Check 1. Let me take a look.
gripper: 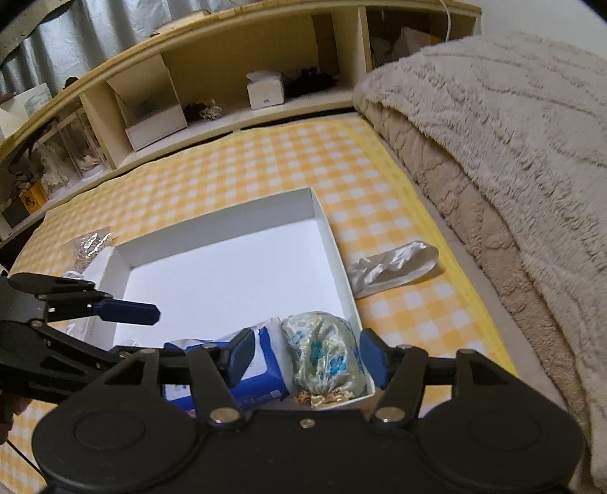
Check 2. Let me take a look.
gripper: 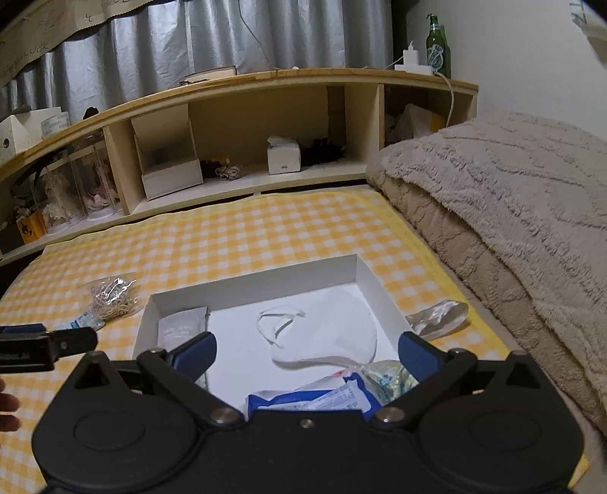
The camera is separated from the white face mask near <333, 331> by 0.355 metres.
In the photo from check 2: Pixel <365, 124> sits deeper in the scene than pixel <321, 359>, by 0.411 metres.
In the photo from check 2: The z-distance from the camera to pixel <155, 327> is 0.354 metres.
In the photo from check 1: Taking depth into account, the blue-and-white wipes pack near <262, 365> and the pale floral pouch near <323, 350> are 0.049 metres apart.
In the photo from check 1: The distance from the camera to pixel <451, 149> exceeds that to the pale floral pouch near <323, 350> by 0.092 metres.
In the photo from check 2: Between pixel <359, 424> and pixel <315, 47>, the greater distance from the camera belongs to pixel <315, 47>.
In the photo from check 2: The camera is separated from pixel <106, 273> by 0.472 metres.
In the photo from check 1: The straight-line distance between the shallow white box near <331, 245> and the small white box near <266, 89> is 0.543 metres.
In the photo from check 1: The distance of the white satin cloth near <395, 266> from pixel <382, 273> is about 0.017 metres.
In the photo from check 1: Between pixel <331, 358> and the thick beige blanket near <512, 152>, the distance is 0.281 metres.
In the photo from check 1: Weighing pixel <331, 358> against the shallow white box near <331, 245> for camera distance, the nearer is pixel <331, 358>.
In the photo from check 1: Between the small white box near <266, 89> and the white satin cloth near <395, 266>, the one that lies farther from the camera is the small white box.
